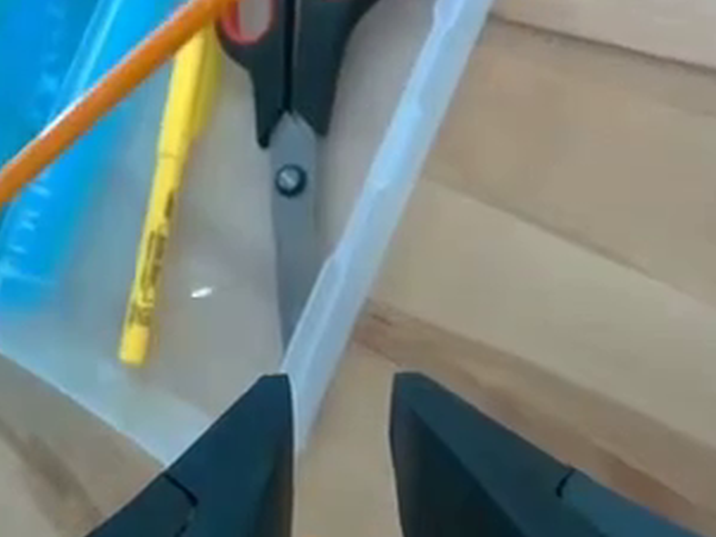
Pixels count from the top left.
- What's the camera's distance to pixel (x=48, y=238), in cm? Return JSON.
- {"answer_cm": 28.7}
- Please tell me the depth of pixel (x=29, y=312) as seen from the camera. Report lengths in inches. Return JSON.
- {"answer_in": 11.8}
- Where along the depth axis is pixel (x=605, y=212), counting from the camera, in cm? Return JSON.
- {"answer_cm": 21.5}
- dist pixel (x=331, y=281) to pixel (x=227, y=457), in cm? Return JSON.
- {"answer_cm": 16.7}
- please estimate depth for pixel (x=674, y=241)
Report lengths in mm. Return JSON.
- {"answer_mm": 205}
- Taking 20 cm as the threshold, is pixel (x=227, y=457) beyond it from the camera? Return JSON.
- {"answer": false}
